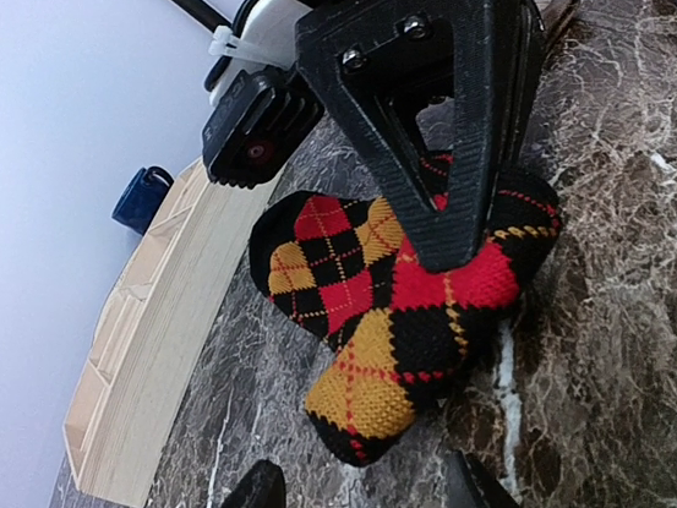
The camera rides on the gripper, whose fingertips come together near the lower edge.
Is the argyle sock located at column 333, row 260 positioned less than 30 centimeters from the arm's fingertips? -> yes
